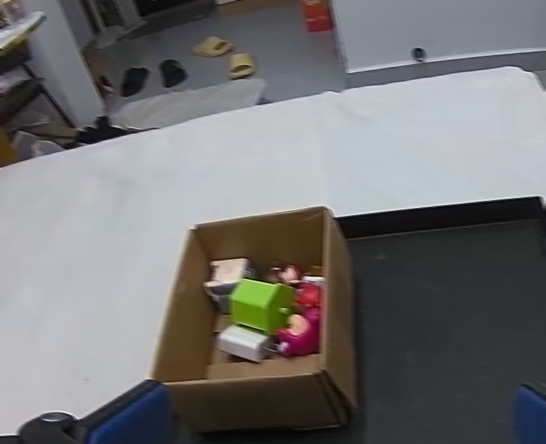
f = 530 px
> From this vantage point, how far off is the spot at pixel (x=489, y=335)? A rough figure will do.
Estimated at 47 cm.
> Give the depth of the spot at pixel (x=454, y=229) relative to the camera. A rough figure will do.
The spot at pixel (x=454, y=229) sits about 58 cm away.
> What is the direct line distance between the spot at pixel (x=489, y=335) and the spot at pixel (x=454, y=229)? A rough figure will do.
It's about 15 cm.
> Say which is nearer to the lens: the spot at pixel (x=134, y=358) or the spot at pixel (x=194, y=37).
Pretty sure it's the spot at pixel (x=134, y=358).
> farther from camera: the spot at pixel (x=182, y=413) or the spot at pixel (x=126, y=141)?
The spot at pixel (x=126, y=141) is the more distant one.
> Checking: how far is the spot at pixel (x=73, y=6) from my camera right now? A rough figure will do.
Roughly 303 cm.
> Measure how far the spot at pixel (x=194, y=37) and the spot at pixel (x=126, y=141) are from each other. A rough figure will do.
Estimated: 195 cm.
